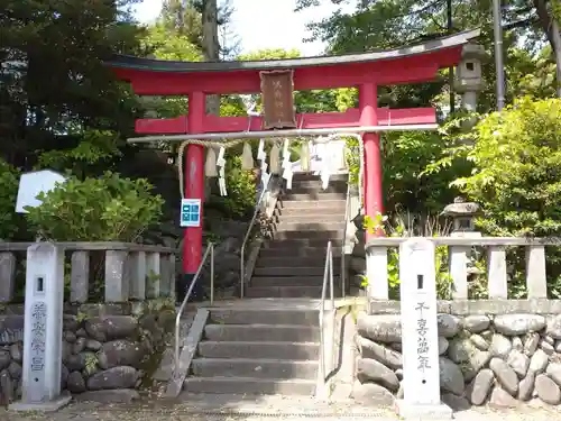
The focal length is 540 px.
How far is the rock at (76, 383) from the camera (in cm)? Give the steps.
Opposite edges: (76, 370), (76, 393)
Physical span: about 27.7 cm
Span in pixels = 393 - 370 = 23 px
Depth = focal length * physical span / span in pixels = 540 * 27.7 / 23 = 650.3 cm
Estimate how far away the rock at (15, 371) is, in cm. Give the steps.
Opposite edges: (14, 361), (14, 379)
Physical span: about 22.2 cm
Span in pixels = 379 - 361 = 18 px
Depth = focal length * physical span / span in pixels = 540 * 22.2 / 18 = 666.0 cm
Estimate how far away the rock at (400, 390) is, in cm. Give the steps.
Opposite edges: (402, 380), (399, 398)
Physical span: about 21.0 cm
Span in pixels = sqrt((402 - 399)^2 + (398 - 380)^2) = 18 px
Depth = focal length * physical span / span in pixels = 540 * 21.0 / 18 = 630.0 cm
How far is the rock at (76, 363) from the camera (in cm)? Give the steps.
Opposite edges: (64, 362), (85, 362)
Physical span: about 25.1 cm
Span in pixels = 85 - 64 = 21 px
Depth = focal length * physical span / span in pixels = 540 * 25.1 / 21 = 645.4 cm
